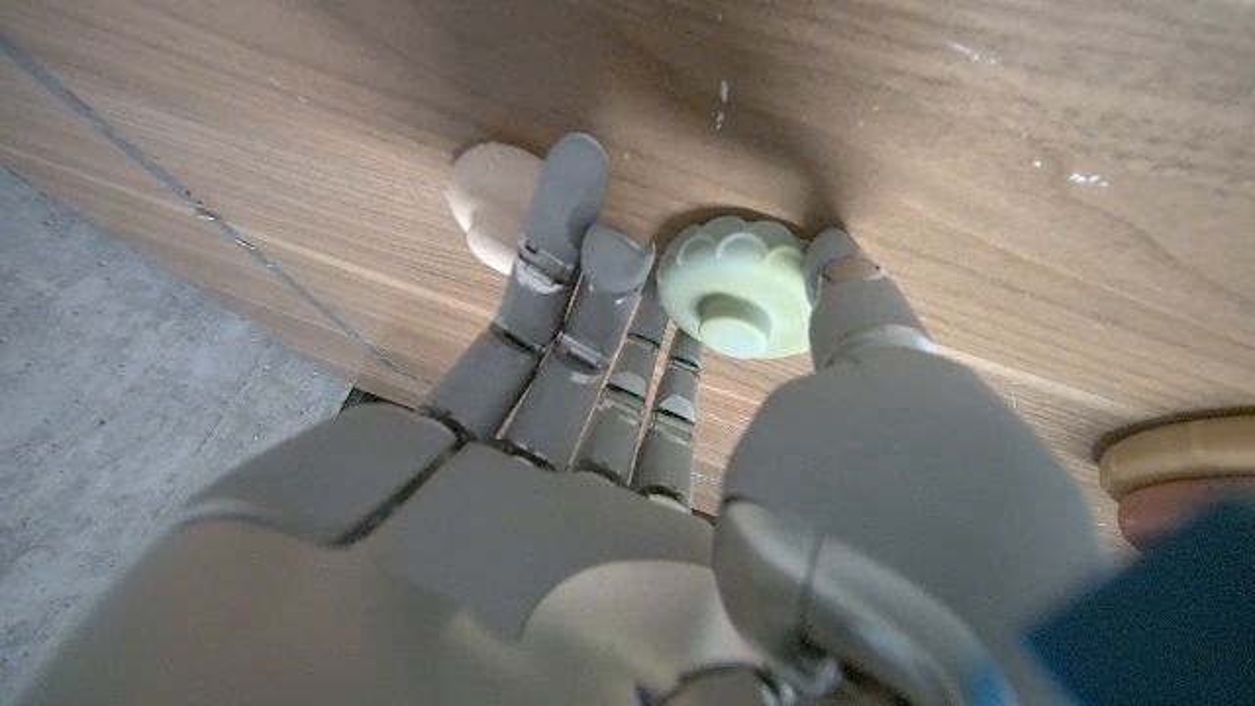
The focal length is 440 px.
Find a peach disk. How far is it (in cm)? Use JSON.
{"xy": [491, 191], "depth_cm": 14.4}
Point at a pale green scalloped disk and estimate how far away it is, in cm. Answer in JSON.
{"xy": [732, 289], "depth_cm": 13.3}
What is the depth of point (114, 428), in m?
0.471
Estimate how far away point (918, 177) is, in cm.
11.0
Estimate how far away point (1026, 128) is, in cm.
9.3
